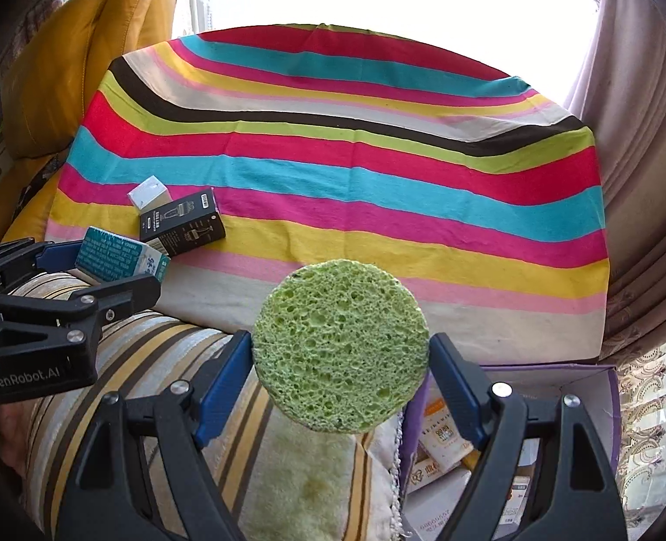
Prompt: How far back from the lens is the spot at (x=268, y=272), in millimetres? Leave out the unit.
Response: 237

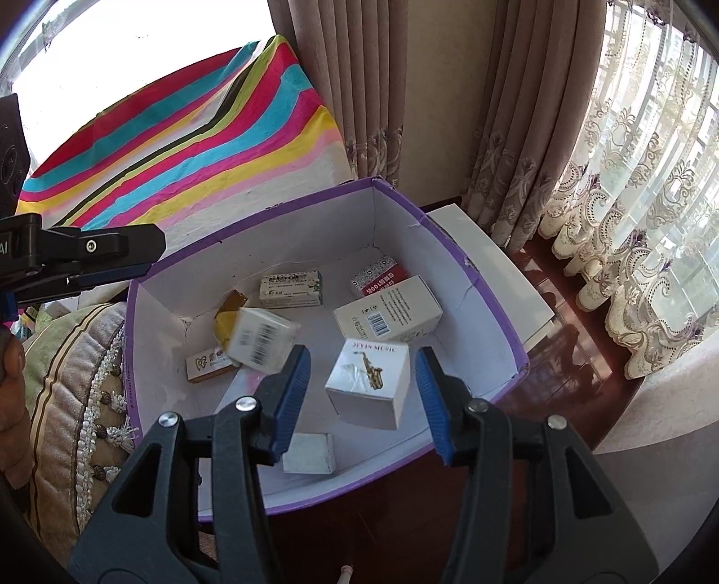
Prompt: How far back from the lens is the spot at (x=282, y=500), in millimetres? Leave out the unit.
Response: 157

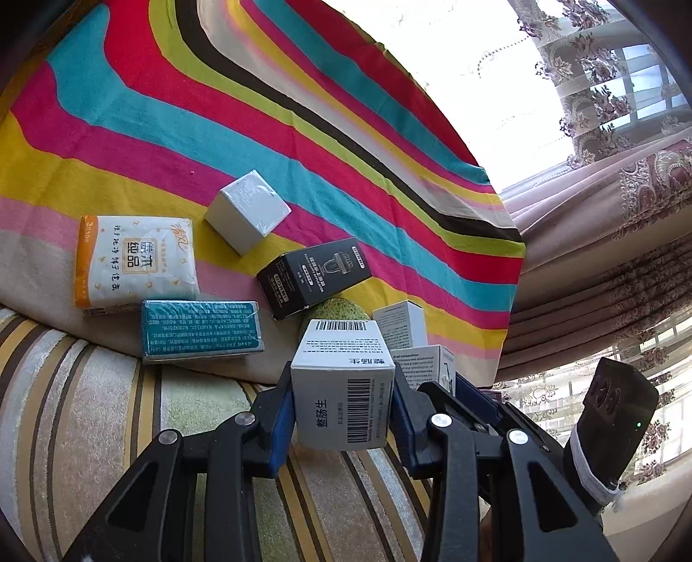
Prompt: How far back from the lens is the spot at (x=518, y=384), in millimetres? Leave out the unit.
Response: 1052

